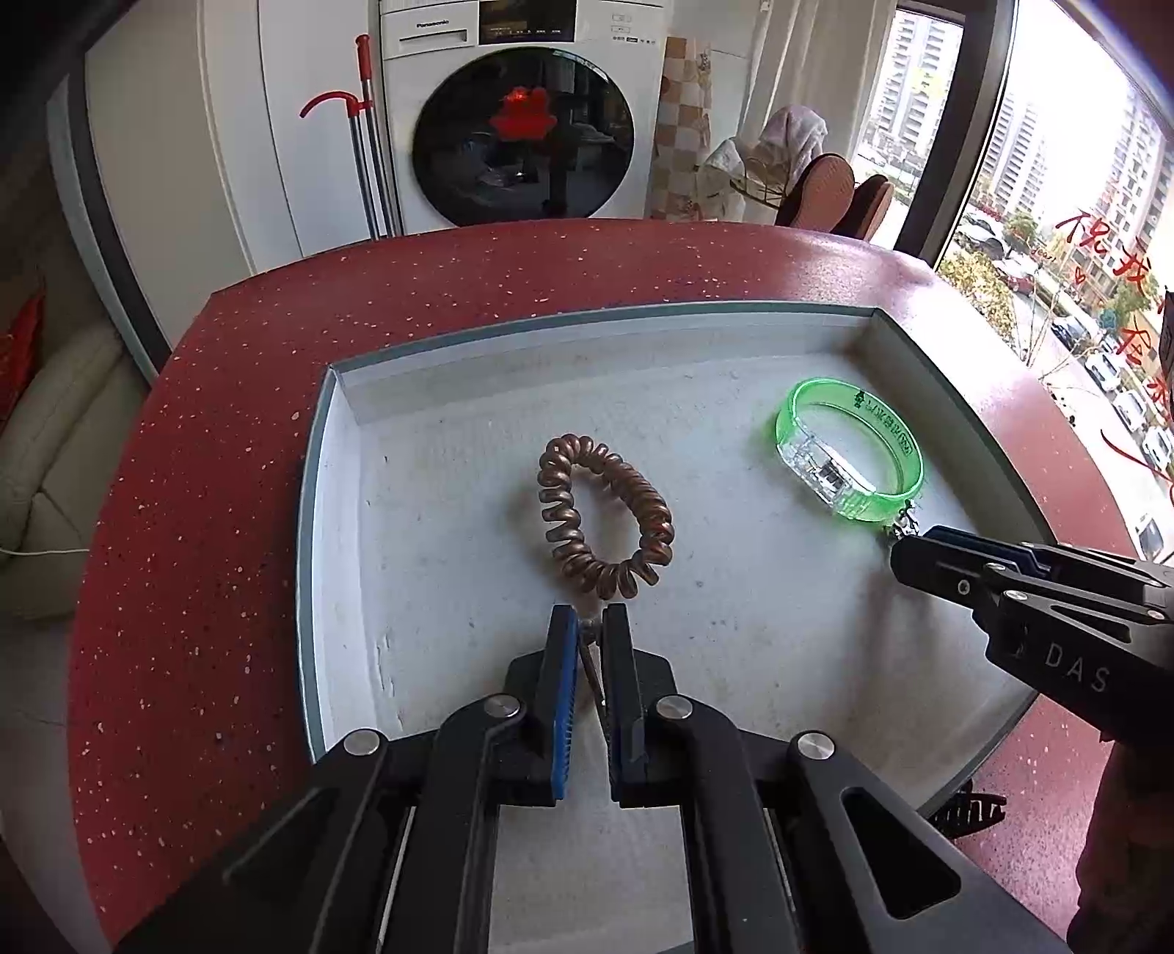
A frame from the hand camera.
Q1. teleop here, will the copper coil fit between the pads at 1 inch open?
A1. No

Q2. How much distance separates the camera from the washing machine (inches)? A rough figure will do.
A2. About 28 inches

